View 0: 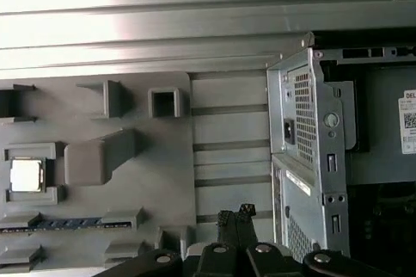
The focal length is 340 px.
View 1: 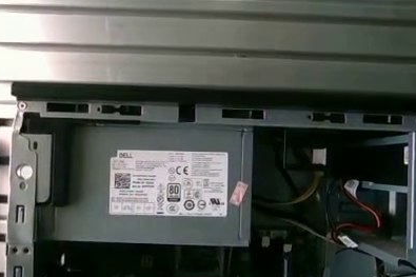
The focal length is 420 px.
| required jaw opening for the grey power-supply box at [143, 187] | 77 mm |
